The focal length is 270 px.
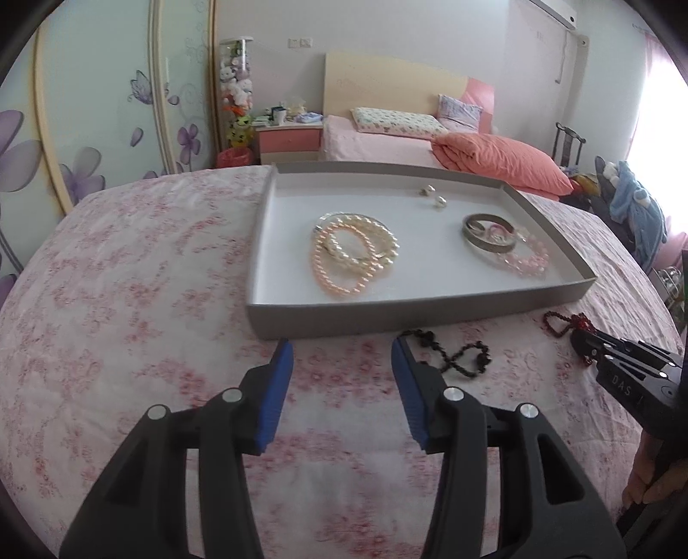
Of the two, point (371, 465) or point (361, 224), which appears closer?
point (371, 465)

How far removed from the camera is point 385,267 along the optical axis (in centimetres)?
20.3

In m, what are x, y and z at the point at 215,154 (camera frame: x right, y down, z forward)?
(-1.040, -1.029, 1.794)

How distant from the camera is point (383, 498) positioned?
3.79 inches

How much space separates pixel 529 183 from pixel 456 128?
981 millimetres

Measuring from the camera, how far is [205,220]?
0.800ft

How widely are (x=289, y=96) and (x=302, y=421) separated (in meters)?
2.187

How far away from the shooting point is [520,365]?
152mm

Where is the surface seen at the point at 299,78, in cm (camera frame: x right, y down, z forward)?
(-33.3, -154.2, 156.9)

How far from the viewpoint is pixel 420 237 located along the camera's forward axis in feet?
0.796

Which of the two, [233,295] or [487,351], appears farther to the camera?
[233,295]

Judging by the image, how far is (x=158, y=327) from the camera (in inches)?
6.01

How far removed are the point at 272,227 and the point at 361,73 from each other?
1.994 metres

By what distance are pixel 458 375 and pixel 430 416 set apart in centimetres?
9.3

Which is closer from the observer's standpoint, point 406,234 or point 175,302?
point 175,302

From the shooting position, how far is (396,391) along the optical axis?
0.461 ft

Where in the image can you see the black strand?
(456, 357)

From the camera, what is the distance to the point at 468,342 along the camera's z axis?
165 millimetres
